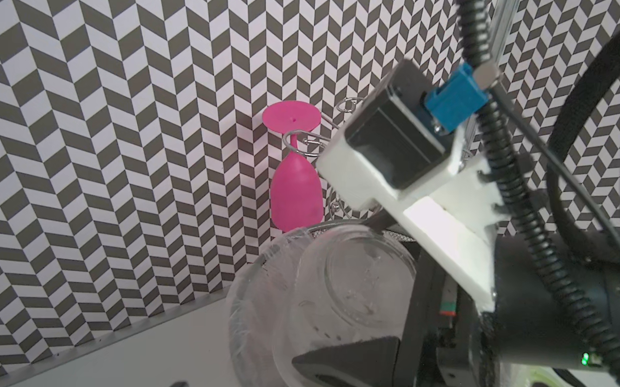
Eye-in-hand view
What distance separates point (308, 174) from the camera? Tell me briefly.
Point (308, 174) lies at roughly 48.1 centimetres from the camera.
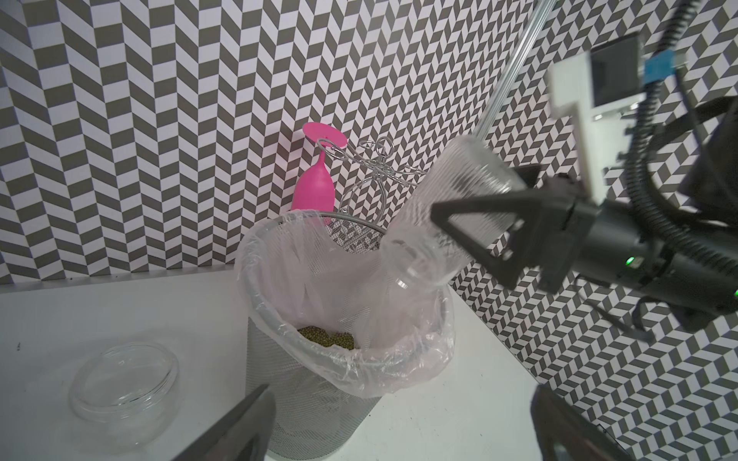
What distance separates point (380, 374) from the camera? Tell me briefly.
Point (380, 374) lies at roughly 21.4 centimetres from the camera.
